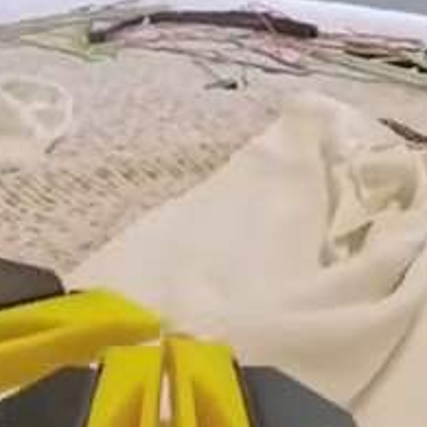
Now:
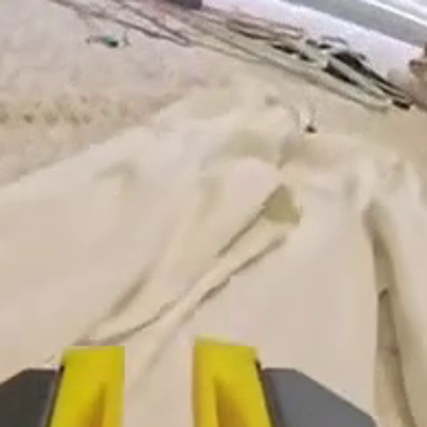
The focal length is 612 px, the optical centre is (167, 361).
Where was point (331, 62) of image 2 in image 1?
out of view
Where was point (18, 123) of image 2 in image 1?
[143, 178]
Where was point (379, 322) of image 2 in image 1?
out of view
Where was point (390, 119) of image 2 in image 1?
out of view
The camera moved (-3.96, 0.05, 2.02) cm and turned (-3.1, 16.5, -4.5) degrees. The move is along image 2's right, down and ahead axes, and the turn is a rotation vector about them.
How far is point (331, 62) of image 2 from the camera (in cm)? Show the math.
Match in image 1: out of view, so can't triangulate
Estimated depth ≈ 106.2 cm
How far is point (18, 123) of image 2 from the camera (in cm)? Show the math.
Match in image 1: (143, 178)
Lens distortion: too large to triangulate
Estimated depth ≈ 58.8 cm
